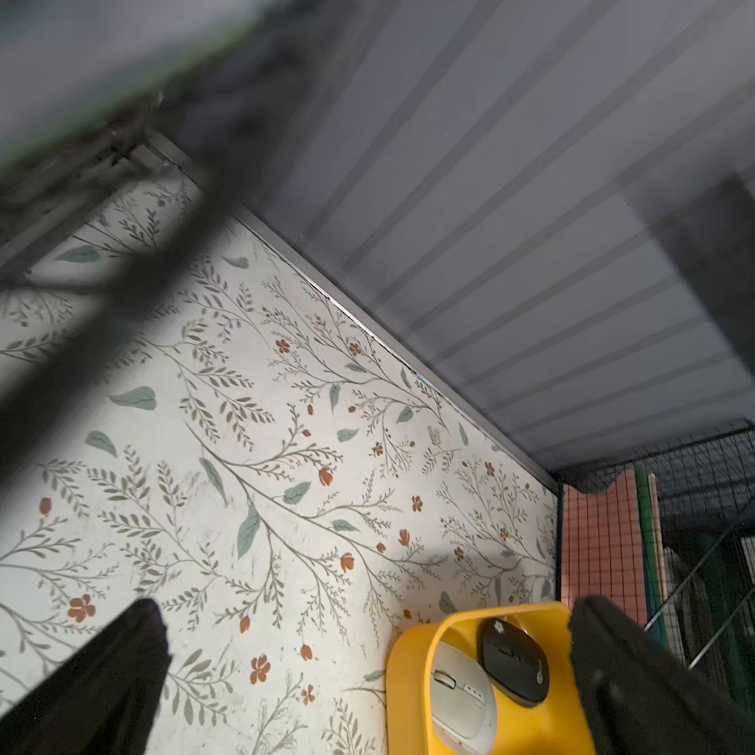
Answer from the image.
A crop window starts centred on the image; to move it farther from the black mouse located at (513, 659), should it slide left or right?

Left

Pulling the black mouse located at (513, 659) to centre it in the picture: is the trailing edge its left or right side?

Right

